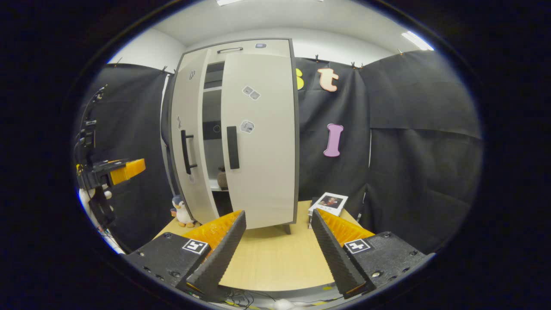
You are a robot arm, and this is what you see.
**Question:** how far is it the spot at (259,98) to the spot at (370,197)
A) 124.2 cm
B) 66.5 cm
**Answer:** A)

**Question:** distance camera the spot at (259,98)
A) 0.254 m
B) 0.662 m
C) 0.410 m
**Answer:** C)

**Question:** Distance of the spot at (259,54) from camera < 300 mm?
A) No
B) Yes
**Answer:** A)

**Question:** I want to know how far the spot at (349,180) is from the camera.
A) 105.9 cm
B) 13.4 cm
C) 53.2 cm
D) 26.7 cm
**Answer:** A)

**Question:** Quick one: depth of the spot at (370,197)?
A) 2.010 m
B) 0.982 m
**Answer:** B)

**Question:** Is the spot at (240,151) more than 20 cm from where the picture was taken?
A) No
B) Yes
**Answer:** B)

